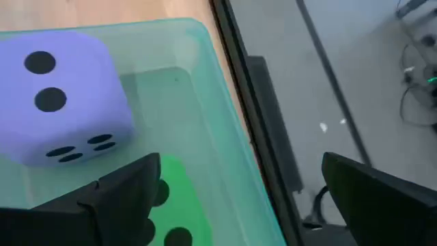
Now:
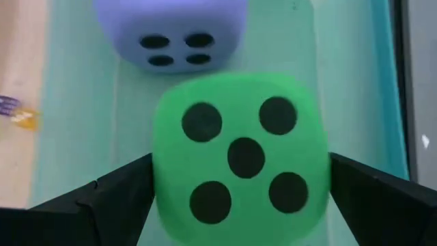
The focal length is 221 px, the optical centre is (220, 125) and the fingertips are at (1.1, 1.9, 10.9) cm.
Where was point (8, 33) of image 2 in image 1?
out of view
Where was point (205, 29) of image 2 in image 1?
[103, 132]
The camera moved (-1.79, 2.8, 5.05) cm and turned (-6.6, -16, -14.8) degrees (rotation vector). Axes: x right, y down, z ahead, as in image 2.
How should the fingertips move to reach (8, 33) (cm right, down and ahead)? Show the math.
In image 1: out of view, so can't triangulate
Depth ≈ 17.8 cm
Right of the camera = (x - centre x) × depth / focal length = (8 - 220) × 17.8 / 221 = -17.1 cm
Down from the camera = (y - centre y) × depth / focal length = (33 - 125) × 17.8 / 221 = -7.4 cm
Offset = (right, down, depth) - fingertips = (-17.1, -7.4, 17.8) - (1.1, 1.9, 10.9) = (-18.2, -9.3, 6.9) cm
Is that point where the fingertips would close? no
